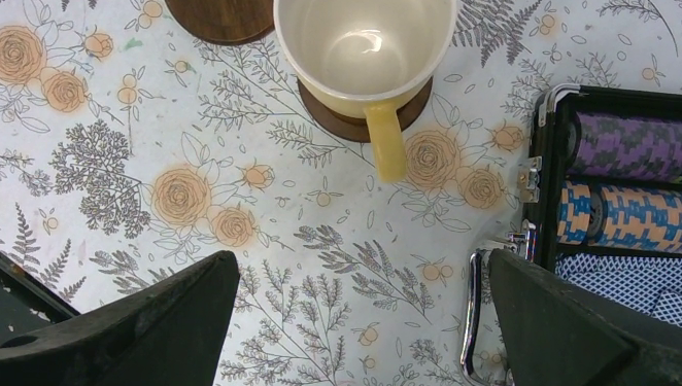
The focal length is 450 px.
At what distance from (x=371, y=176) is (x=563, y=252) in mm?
134

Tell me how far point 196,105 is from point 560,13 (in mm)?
257

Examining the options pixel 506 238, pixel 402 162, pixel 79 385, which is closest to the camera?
pixel 79 385

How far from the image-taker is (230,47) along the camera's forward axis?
0.309 meters

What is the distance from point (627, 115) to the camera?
0.851ft

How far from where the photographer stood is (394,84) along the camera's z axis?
0.979 ft

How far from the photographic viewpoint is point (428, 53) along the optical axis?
236 mm

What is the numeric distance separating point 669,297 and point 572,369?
0.243 m

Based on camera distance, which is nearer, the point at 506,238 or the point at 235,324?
the point at 506,238

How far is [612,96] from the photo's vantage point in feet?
0.859

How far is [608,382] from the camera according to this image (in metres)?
0.074

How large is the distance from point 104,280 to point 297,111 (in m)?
0.178

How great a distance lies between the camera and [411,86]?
19.8cm

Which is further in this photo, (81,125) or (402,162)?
(81,125)

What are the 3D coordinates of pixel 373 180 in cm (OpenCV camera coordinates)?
(2.3, -0.8, 30.5)

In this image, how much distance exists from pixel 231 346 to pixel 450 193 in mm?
186

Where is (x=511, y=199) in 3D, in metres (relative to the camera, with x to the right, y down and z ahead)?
(0.118, 0.004, 0.301)

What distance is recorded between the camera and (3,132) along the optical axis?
0.316 metres

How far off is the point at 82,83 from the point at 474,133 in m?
0.270

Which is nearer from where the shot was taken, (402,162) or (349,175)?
(402,162)

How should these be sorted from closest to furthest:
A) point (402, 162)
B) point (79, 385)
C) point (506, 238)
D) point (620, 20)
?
point (79, 385)
point (402, 162)
point (506, 238)
point (620, 20)

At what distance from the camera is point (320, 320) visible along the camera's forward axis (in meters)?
0.308

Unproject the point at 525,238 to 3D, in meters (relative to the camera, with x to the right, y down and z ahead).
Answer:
(0.113, 0.028, 0.266)
